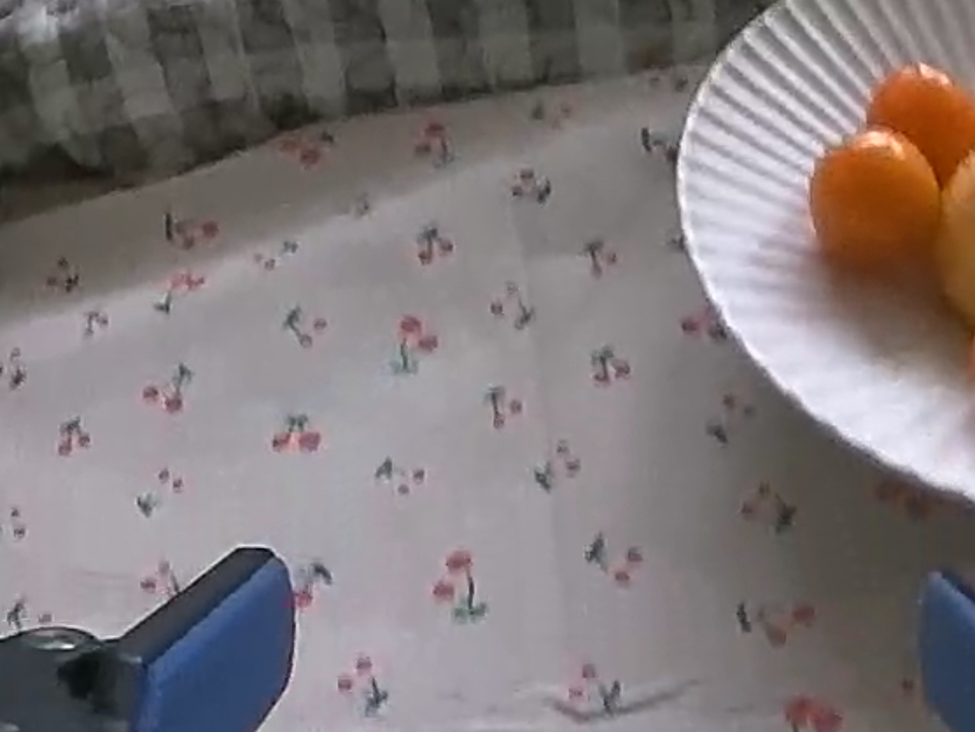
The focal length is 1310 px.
If a crop mistakenly cut the orange tomato at 874,191 out of the photo, which half was removed, left or right?
Answer:
right
Nudging the orange tomato at 874,191 so it sits nearer the image's vertical centre line means moving it which way, right or left?
Answer:
left
